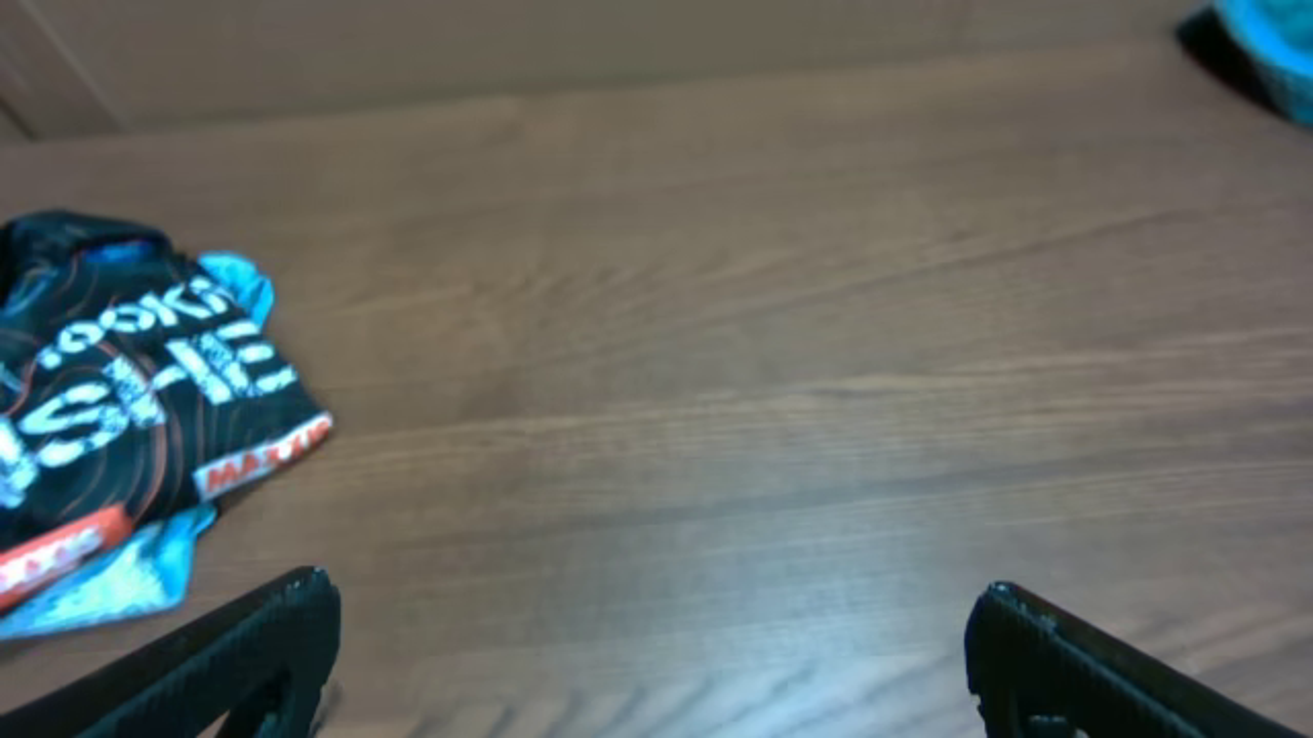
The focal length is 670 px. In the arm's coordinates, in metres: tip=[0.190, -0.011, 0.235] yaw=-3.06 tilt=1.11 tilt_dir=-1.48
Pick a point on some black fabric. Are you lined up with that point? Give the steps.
Black fabric: at (126, 413)
Going straight down, the gripper lands: below the image
Error right in the image ≈ -0.277 m
Error up in the image ≈ 0.157 m
Image right, in the arm's axes = (cos(yaw), sin(yaw)) = (cos(-3.06), sin(-3.06)) = (-0.997, -0.082)
Image up, in the arm's axes = (-sin(yaw), cos(yaw)) = (0.082, -0.997)
Move = error right × image right + error up × image up = -0.277 × (-0.997, -0.082) + 0.157 × (0.082, -0.997) = (0.289, -0.134) m
Target = tip + move = (0.190, -0.011) + (0.289, -0.134) = (0.479, -0.145) m
Length of the move = √(0.289² + (-0.134)²) = 0.319 m
Lined up (within 0.02 m)? 0.319 ≥ 0.02, so no
